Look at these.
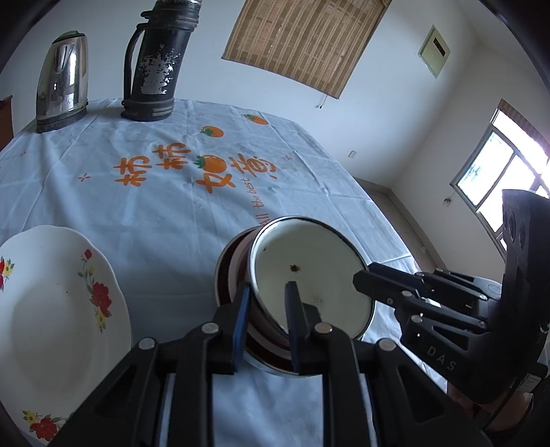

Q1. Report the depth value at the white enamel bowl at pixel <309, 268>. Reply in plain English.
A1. The camera is 18.6 centimetres from the white enamel bowl at pixel <309, 268>.

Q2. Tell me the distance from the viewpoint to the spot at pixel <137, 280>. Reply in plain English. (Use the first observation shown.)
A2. Its depth is about 16.1 centimetres.

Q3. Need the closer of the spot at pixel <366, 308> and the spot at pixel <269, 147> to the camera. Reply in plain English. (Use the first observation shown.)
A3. The nearer one is the spot at pixel <366, 308>.

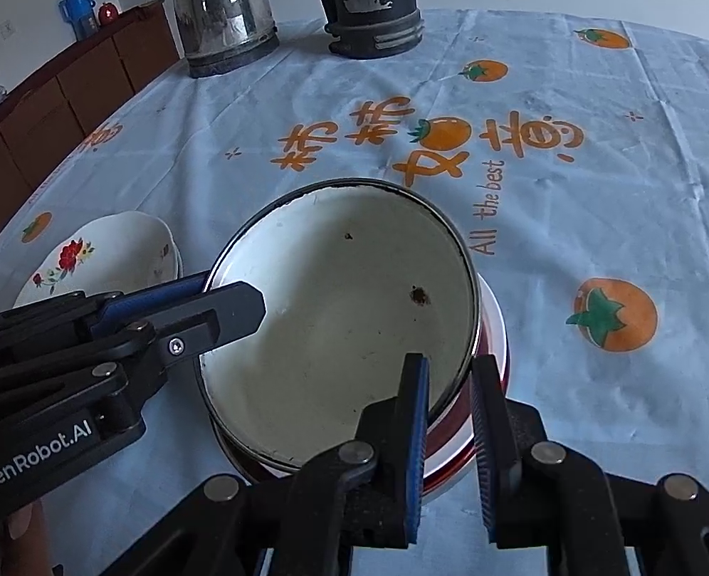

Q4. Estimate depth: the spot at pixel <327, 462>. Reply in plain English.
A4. About 8.0 centimetres from the camera.

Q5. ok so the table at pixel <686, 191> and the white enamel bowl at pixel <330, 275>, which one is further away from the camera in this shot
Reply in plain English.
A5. That would be the table.

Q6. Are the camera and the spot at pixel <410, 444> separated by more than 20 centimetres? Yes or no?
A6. no

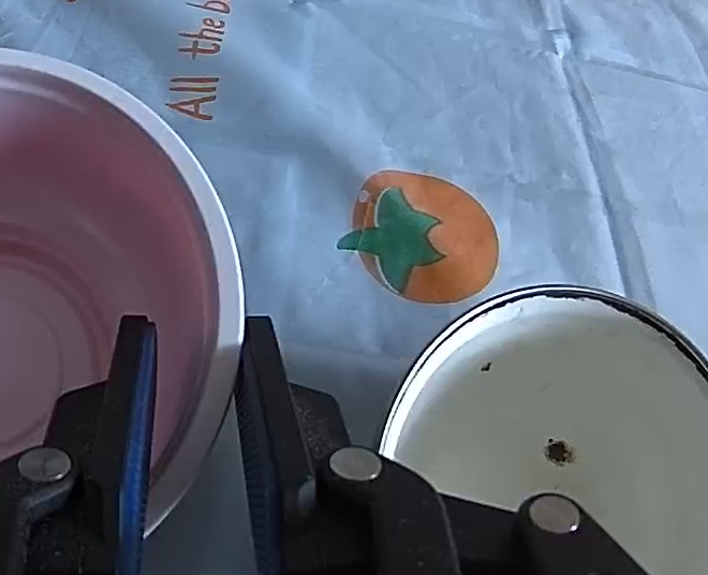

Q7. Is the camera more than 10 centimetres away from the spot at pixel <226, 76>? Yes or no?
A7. yes

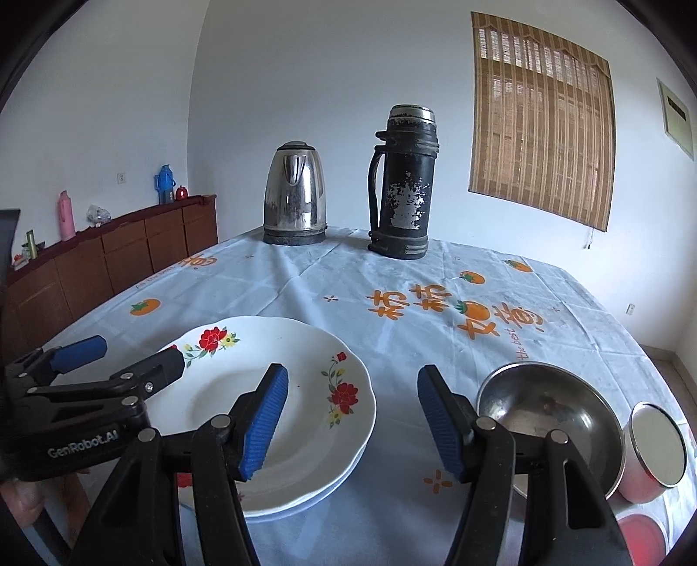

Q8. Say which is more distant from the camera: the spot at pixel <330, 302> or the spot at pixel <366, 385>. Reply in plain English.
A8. The spot at pixel <330, 302> lies farther out.

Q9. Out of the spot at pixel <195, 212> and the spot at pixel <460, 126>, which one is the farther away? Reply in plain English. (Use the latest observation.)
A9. The farther one is the spot at pixel <195, 212>.

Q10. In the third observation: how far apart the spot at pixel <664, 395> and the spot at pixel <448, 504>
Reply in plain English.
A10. My estimate is 10.8 centimetres.

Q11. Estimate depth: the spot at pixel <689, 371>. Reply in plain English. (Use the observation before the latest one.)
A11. Looks like 16.0 centimetres.

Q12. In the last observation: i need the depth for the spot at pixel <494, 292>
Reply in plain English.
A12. The camera is 43.0 centimetres from the spot at pixel <494, 292>.

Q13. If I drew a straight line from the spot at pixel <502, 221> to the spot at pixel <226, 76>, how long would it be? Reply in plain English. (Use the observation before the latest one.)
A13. Estimated: 11.7 centimetres.

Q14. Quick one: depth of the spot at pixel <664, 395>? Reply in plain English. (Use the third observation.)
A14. Around 16.5 centimetres.

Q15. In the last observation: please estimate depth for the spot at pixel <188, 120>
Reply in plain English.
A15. I'd estimate 187.1 centimetres.

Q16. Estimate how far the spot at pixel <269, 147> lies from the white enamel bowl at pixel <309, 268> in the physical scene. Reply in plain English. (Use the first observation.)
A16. My estimate is 35.8 centimetres.

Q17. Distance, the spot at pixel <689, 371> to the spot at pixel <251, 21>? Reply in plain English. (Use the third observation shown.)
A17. That's roughly 21.5 centimetres.

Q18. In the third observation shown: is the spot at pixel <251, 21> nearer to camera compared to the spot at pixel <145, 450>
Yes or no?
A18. no

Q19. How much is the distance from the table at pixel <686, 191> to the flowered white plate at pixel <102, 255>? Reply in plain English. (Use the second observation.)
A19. Straight line: 46.9 centimetres.

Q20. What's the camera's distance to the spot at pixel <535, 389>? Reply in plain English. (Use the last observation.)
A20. Around 16.3 centimetres.

